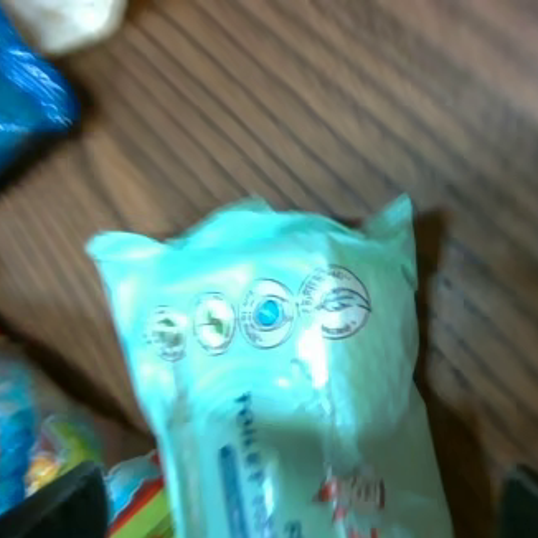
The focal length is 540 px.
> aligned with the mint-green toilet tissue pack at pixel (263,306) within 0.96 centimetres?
No
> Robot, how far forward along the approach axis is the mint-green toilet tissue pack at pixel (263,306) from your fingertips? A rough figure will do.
Roughly 3 centimetres
